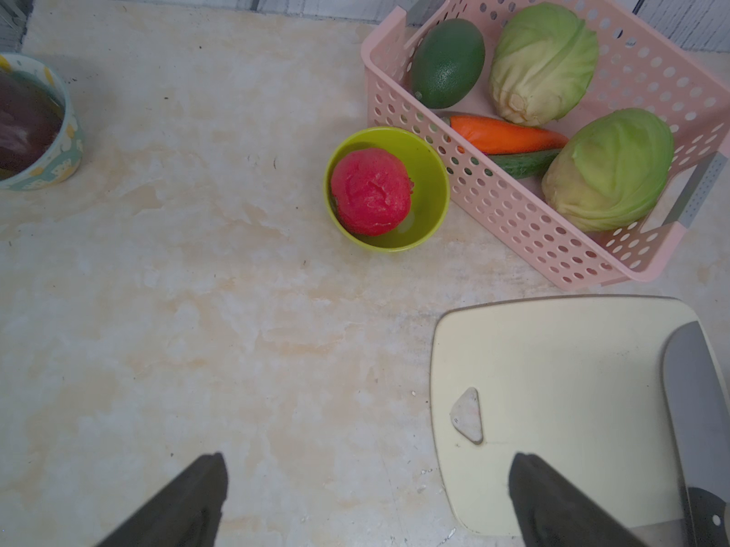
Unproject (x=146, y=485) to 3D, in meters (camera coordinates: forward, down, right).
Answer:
(0.243, 0.166, -0.182)

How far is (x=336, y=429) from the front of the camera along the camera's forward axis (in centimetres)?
26.5

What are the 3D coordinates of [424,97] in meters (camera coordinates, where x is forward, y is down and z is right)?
(0.321, -0.167, 0.061)

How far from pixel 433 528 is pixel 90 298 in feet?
1.18

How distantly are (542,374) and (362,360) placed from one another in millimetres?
171

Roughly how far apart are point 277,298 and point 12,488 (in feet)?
0.83

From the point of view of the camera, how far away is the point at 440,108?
1.126 ft

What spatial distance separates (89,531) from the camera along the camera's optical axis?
0.23m

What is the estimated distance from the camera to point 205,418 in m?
0.26

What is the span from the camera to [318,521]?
0.812 ft

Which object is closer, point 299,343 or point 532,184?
point 299,343

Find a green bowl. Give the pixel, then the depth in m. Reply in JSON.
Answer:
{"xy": [427, 189], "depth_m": 0.291}

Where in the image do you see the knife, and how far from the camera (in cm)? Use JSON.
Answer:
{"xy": [698, 407], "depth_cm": 29.4}

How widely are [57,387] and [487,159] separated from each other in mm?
403

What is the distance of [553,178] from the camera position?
29.1 centimetres

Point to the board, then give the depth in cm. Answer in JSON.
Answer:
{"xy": [550, 379], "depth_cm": 29.0}

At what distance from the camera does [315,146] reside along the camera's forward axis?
32.9cm

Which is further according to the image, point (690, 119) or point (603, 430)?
point (690, 119)

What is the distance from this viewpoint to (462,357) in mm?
288

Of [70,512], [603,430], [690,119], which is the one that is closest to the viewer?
[70,512]
